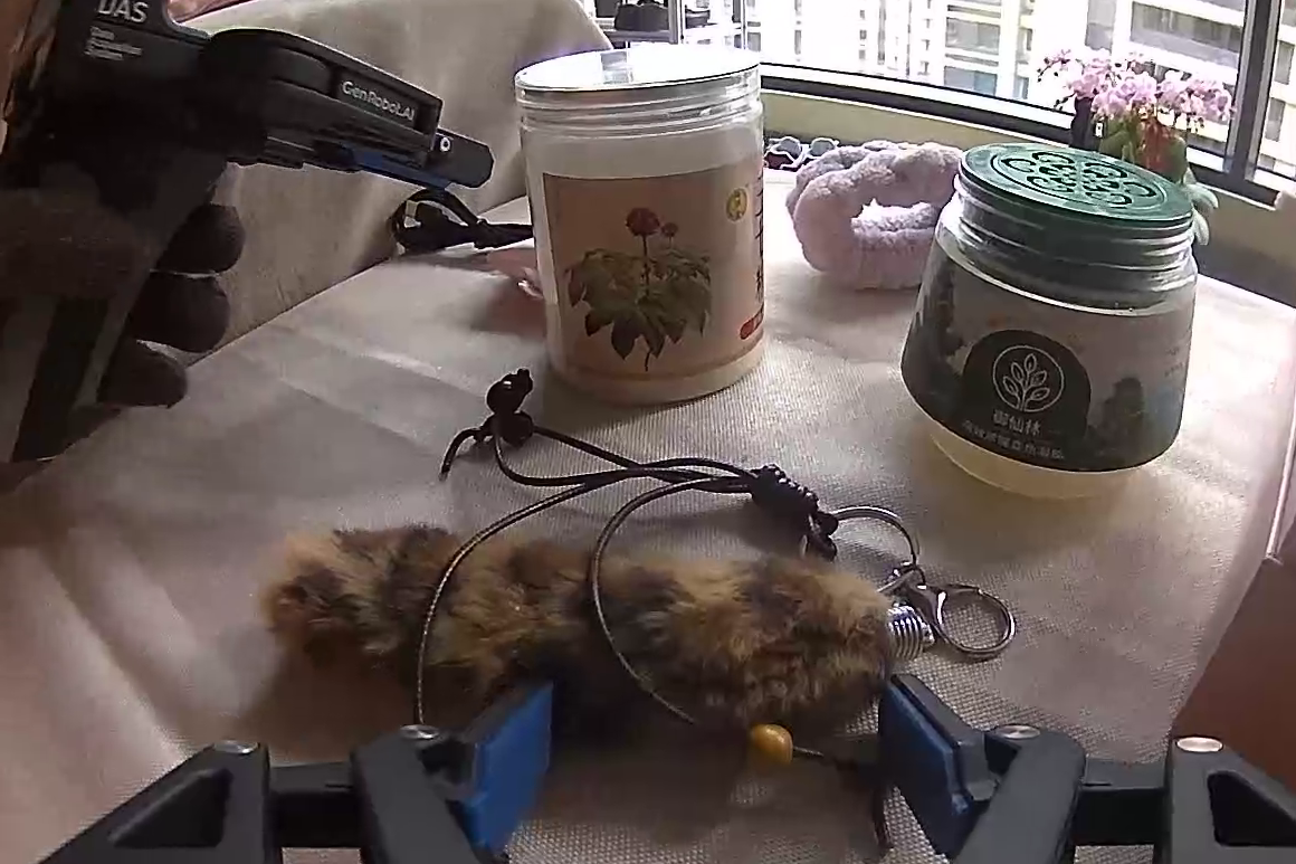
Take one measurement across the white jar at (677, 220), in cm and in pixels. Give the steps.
True size ~ 6.8 cm
Edge pixels: (536, 237), (762, 210)
Size in the image = sqrt((762 - 536)**2 + (237 - 210)**2) = 228 px
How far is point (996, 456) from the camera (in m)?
0.21
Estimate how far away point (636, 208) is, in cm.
22.1
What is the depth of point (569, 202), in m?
0.22
